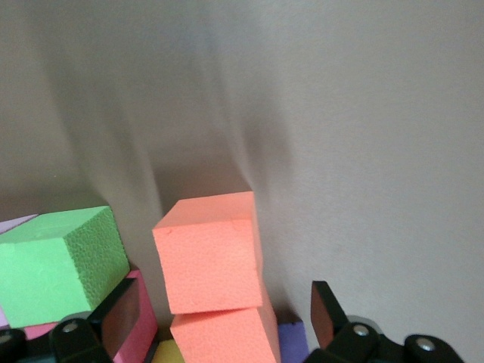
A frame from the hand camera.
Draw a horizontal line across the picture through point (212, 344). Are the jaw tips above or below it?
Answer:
above
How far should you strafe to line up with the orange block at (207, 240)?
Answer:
1.0 centimetres left
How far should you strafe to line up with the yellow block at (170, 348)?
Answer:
5.5 centimetres left
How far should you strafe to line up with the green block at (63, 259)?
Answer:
10.3 centimetres left
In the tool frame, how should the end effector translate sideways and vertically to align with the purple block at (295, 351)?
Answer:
5.1 centimetres right, 7.6 centimetres down
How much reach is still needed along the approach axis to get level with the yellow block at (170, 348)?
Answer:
8.4 centimetres
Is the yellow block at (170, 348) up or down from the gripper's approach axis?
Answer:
down
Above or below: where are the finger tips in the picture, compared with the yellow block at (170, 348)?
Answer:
above
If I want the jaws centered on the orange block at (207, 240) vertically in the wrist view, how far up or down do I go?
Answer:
3.2 centimetres up
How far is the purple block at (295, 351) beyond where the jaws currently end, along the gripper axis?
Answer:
6.2 centimetres
